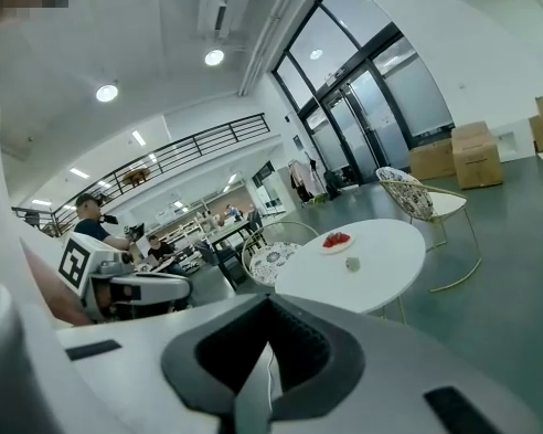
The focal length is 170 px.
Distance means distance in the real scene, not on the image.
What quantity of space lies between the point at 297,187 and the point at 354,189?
169.3 cm

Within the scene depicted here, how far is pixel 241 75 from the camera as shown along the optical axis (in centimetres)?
479.1

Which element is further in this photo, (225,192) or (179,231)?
(225,192)

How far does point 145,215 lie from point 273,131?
486.7 centimetres

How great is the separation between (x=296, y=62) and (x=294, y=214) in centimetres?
443.9

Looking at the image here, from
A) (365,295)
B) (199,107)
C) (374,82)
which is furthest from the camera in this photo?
(199,107)

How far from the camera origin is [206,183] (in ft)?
17.10

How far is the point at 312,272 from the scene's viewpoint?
52.1cm

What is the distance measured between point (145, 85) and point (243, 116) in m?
3.32

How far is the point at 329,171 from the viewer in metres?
4.51

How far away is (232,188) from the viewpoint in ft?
19.23

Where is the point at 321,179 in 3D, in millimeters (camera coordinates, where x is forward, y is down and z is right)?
(4605, -1074, 1436)

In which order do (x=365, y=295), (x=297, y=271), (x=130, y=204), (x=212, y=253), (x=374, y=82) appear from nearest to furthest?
1. (x=365, y=295)
2. (x=297, y=271)
3. (x=212, y=253)
4. (x=374, y=82)
5. (x=130, y=204)

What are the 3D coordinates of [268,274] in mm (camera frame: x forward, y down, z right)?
(994, 353, -17)

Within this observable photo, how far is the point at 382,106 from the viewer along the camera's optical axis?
2.74 meters

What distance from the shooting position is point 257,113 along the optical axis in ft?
17.68

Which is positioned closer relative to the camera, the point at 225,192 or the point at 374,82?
the point at 374,82

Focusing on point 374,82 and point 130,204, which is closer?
point 374,82

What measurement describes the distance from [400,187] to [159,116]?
6.29m

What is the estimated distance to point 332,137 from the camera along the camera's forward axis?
13.674ft

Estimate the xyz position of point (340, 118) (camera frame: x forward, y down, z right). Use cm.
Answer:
(369.9, -248.8, 174.6)

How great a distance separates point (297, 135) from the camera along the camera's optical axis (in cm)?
466.9

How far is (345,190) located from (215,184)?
4.12m
